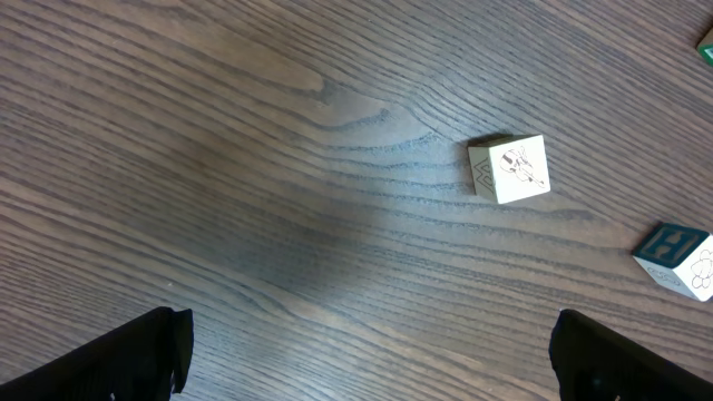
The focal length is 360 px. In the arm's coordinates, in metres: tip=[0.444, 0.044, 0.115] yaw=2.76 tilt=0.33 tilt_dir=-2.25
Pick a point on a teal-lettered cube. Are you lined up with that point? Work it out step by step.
Teal-lettered cube: at (674, 252)
Going straight down, the gripper lands at: (335, 229)
Offset right in the image ≈ 0.203 m
Offset up in the image ≈ -0.011 m
Image right, in the arm's axes = (cos(yaw), sin(yaw)) = (cos(2.76), sin(2.76)) = (-0.928, 0.372)
Image up, in the arm's axes = (-sin(yaw), cos(yaw)) = (-0.372, -0.928)
Move = offset right × image right + offset up × image up = 0.203 × (-0.928, 0.372) + (-0.011) × (-0.372, -0.928) = (-0.184, 0.086) m
New position = tip + move = (0.444, 0.044) + (-0.184, 0.086) = (0.260, 0.130) m
Length of the move = √((-0.184)² + 0.086²) = 0.203 m
Lined up (within 0.02 m)? 0.203 ≥ 0.02, so no
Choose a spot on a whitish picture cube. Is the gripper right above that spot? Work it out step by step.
Whitish picture cube: at (508, 160)
Going straight down, the gripper lands at: (335, 229)
Offset right in the image ≈ 0.088 m
Offset up in the image ≈ 0.043 m
Image right, in the arm's axes = (cos(yaw), sin(yaw)) = (cos(2.76), sin(2.76)) = (-0.928, 0.372)
Image up, in the arm's axes = (-sin(yaw), cos(yaw)) = (-0.372, -0.928)
Move = offset right × image right + offset up × image up = 0.088 × (-0.928, 0.372) + 0.043 × (-0.372, -0.928) = (-0.098, -0.007) m
New position = tip + move = (0.444, 0.044) + (-0.098, -0.007) = (0.346, 0.037) m
Length of the move = √((-0.098)² + (-0.007)²) = 0.098 m
Lined up (within 0.02 m)? 0.098 ≥ 0.02, so no
